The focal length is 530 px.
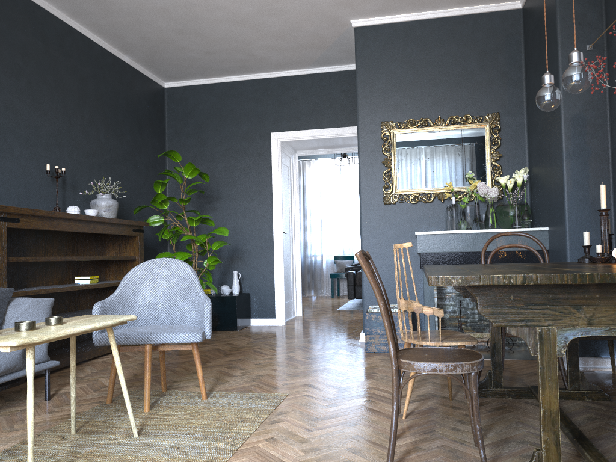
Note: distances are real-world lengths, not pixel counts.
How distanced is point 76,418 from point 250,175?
4.07m

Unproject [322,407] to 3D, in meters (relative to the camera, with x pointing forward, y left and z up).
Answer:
(2.80, -0.07, -0.88)

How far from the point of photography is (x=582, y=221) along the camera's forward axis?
141 inches

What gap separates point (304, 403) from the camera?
2.89 m

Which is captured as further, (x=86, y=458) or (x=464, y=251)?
(x=464, y=251)

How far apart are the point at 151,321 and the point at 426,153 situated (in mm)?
2896

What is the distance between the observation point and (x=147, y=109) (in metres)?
6.18

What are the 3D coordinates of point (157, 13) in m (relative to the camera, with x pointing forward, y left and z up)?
(4.76, 1.34, 2.02)

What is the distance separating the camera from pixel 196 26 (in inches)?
199

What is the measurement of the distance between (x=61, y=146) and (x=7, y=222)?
1410 millimetres

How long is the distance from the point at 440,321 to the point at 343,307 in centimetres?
580

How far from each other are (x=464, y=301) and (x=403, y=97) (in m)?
1.94

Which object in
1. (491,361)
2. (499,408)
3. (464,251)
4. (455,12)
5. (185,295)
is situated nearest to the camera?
(499,408)

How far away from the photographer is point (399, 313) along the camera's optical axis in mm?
2710

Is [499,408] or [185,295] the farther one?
[185,295]

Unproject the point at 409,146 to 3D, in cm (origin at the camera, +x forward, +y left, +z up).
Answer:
(488, -93, 85)

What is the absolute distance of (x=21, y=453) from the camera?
87.9 inches

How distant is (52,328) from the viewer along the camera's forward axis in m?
2.02

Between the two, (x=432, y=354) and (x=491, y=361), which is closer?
(x=432, y=354)

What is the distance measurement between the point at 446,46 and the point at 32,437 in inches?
176

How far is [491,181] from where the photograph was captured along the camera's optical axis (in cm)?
471

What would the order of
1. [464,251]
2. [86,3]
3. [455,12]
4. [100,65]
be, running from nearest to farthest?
[464,251] < [86,3] < [455,12] < [100,65]

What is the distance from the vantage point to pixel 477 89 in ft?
15.7
